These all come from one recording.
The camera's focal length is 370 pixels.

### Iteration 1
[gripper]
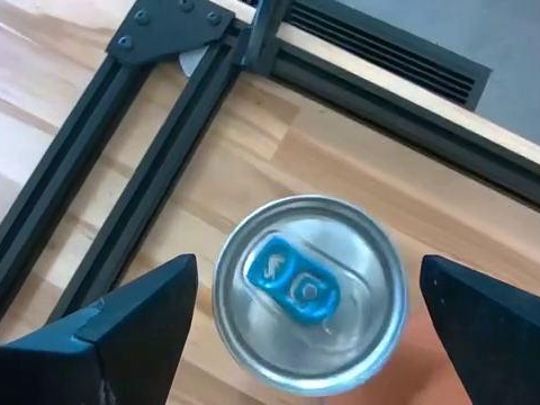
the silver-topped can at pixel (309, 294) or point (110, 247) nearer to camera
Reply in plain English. In the comparison between the silver-topped can at pixel (309, 294) and point (110, 247), the closer to the camera is the silver-topped can at pixel (309, 294).
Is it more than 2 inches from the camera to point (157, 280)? yes
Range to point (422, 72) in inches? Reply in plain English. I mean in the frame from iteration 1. The z-distance from the camera to point (422, 72) is 22.4 inches.
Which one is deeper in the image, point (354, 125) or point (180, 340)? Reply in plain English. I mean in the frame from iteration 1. Between point (180, 340) and point (354, 125), the one lying at greater depth is point (354, 125).

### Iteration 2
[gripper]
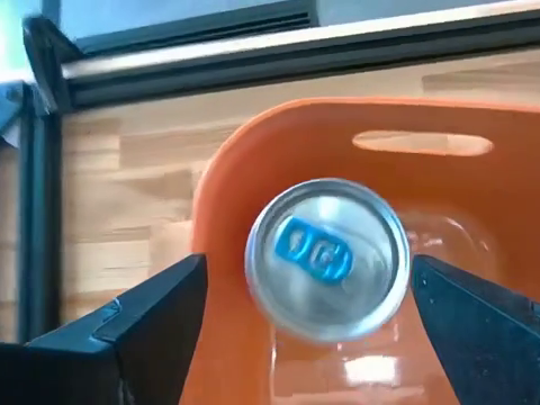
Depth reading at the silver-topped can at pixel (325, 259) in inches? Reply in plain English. The range from the camera to the silver-topped can at pixel (325, 259) is 4.6 inches.
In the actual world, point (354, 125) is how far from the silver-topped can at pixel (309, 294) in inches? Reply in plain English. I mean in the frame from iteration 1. The direct distance between point (354, 125) and the silver-topped can at pixel (309, 294) works out to 6.6 inches.
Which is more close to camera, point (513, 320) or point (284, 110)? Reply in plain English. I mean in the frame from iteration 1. Between point (513, 320) and point (284, 110), the one closer to the camera is point (513, 320).
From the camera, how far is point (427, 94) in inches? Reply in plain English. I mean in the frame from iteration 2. The range from the camera to point (427, 94) is 10.3 inches.
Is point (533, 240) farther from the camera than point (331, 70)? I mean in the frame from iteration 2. no
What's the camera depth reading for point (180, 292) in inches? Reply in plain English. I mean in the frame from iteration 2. The depth at point (180, 292) is 3.3 inches.
